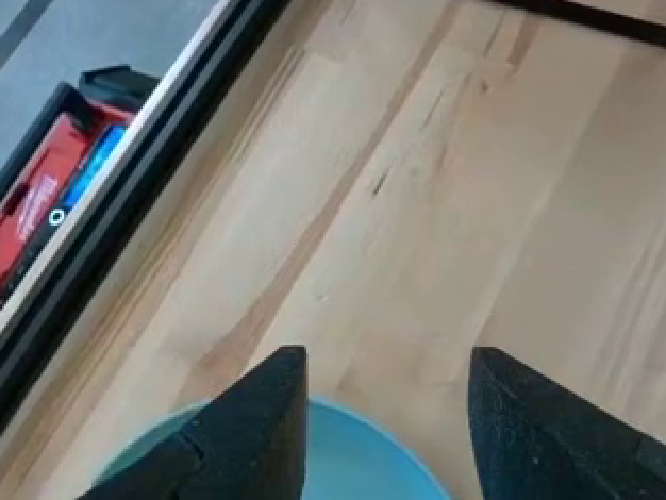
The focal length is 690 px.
Prompt: Nearer to camera: pixel <524, 354>, or pixel <241, 154>?
Response: pixel <524, 354>

Prompt: Please tell me the depth of pixel <515, 101> as seen from the camera.
Response: approximately 13.5 in

Prompt: distance pixel <513, 396> and pixel <315, 135>
Response: approximately 11.4 in

Prompt: distance from camera to pixel <315, 135>?
Response: approximately 14.3 in

Prompt: What distance separates pixel <524, 354> from pixel <241, 154>?
Response: approximately 7.1 in

Prompt: Which is closest to the camera between pixel <581, 137> and pixel <98, 52>?
Response: pixel <581, 137>

